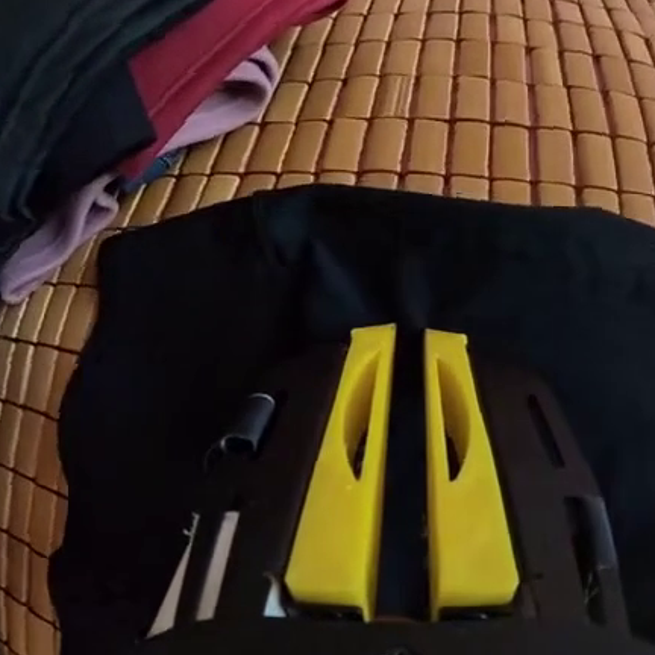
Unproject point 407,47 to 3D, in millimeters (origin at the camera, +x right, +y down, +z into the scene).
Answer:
(47, -191, 252)

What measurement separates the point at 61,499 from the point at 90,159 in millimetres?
175

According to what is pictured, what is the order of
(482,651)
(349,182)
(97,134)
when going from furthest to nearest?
(349,182)
(97,134)
(482,651)

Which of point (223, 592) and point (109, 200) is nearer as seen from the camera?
point (223, 592)

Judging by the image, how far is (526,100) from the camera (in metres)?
0.22

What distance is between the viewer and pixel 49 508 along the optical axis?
20.6 cm

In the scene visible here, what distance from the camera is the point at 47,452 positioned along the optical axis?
21.8cm

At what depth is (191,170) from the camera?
0.26 m

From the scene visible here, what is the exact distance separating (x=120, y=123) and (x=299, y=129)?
11.4 cm

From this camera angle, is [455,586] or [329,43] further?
[329,43]

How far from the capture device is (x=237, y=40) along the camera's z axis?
0.19 m

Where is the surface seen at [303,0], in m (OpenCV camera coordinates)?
(-0.020, -0.173, 0.191)

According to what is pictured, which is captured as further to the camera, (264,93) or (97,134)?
(264,93)

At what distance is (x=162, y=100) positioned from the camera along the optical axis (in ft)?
0.62

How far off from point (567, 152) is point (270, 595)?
0.24m

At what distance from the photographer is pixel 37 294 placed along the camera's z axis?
0.26 m

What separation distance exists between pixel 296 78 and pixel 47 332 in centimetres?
22.9

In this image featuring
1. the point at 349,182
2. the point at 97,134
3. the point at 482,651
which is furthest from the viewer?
the point at 349,182

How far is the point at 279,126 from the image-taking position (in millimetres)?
252

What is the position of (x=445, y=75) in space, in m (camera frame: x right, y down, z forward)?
(0.068, -0.161, 0.236)

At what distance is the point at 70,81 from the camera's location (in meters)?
0.13

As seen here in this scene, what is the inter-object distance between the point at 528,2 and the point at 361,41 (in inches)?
5.50
